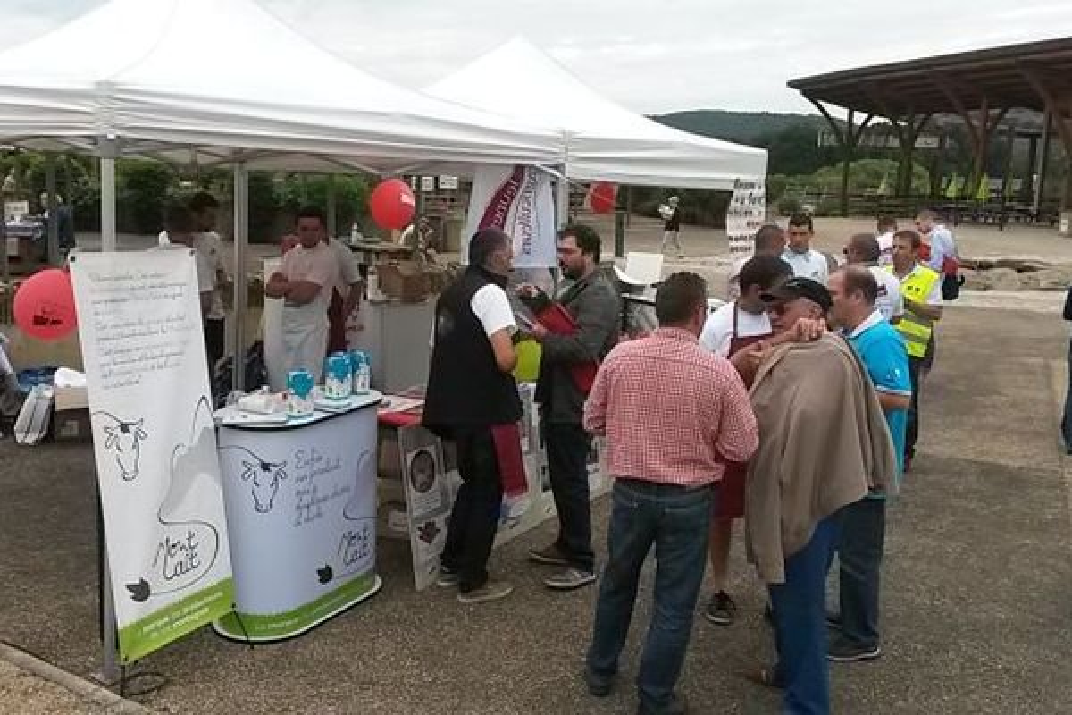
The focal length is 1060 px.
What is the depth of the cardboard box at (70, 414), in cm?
682.4
